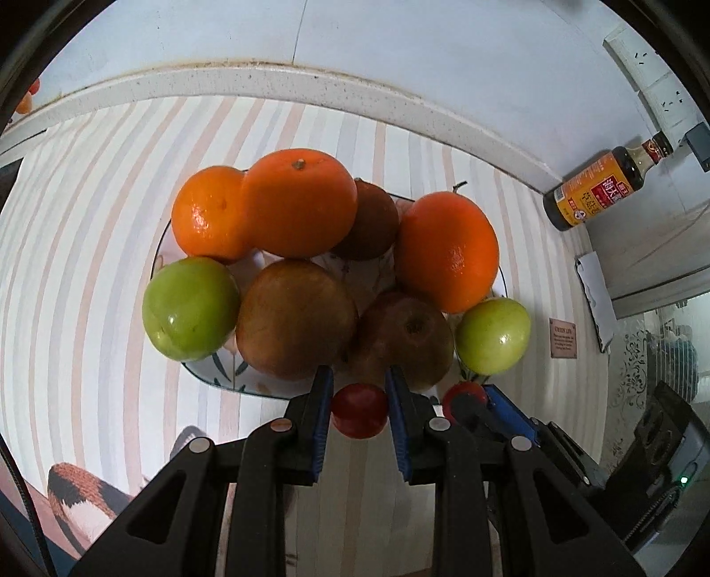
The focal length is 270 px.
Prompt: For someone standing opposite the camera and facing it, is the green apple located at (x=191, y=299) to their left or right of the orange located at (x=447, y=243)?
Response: Right.

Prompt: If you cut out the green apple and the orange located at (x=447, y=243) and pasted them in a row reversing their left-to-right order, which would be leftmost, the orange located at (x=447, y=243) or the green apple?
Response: The orange.

